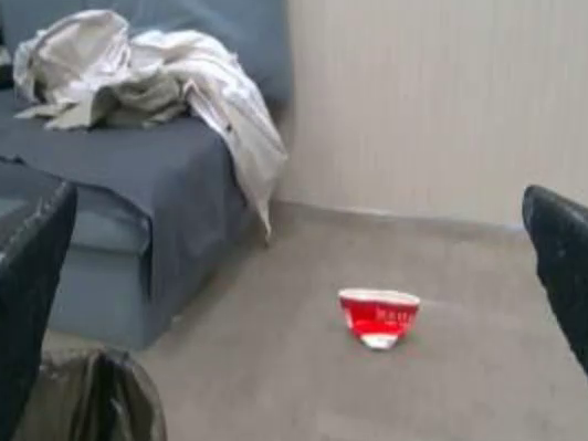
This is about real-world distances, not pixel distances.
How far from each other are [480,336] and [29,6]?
4.811 ft

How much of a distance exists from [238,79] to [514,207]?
0.817 metres

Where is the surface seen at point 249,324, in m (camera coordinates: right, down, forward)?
(-0.097, 0.170, 1.183)

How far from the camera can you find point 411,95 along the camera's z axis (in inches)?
62.48

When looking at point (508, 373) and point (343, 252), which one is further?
point (343, 252)

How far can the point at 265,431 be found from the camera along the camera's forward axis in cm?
91.9

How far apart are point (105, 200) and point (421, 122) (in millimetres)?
955

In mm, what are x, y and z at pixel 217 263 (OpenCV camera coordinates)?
(-194, 83, 1372)

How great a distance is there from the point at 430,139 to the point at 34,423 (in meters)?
1.273

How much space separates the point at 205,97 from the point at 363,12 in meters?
0.522

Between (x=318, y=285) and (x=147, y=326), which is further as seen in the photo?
(x=318, y=285)

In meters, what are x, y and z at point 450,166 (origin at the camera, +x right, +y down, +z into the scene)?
(0.446, -0.116, 1.611)

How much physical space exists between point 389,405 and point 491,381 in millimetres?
203

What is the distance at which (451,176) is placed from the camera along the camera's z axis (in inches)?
63.63

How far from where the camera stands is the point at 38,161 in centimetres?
106.4

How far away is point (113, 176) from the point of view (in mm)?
1018

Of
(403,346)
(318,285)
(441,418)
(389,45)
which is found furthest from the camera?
(389,45)

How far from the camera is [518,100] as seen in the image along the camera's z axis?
5.002 ft

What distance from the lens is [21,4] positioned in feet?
5.354

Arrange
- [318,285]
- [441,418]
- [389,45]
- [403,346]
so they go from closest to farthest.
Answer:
1. [441,418]
2. [403,346]
3. [318,285]
4. [389,45]

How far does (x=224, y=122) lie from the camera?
130.3 cm

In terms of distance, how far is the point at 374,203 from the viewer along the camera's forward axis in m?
1.691

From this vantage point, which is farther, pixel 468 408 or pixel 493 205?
pixel 493 205
